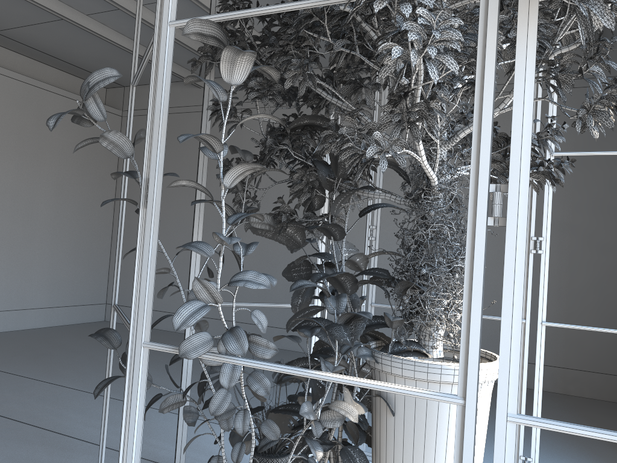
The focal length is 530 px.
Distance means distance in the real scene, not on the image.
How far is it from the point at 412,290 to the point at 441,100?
0.82m

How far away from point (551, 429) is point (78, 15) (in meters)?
7.21

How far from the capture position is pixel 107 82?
1943 mm

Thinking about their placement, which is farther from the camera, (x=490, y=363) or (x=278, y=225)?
(x=278, y=225)

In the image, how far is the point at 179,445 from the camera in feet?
9.65

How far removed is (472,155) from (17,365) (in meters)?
6.18

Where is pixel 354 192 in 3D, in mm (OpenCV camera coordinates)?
(213, -183, 2474)

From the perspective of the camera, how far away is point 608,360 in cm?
629

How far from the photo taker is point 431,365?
2.08m

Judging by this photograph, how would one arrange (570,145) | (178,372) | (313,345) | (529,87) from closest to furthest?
1. (529,87)
2. (313,345)
3. (178,372)
4. (570,145)

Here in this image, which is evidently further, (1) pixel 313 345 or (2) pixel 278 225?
(1) pixel 313 345

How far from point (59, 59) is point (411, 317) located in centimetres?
834

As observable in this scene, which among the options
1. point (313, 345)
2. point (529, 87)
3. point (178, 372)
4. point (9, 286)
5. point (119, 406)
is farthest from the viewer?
point (9, 286)

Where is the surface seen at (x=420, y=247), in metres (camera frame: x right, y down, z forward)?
(0.49, 0.07, 2.33)

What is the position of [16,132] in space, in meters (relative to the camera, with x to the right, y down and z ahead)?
(-4.38, -1.48, 8.02)

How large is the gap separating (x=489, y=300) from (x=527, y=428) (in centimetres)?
218

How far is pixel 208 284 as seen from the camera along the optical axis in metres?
1.58

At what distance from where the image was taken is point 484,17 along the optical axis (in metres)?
1.41

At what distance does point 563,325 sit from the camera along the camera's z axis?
3.44 metres

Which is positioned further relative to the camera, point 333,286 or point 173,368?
point 173,368

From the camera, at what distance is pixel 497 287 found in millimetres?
6876

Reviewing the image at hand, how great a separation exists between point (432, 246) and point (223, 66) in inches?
46.3

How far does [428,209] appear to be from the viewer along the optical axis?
234cm
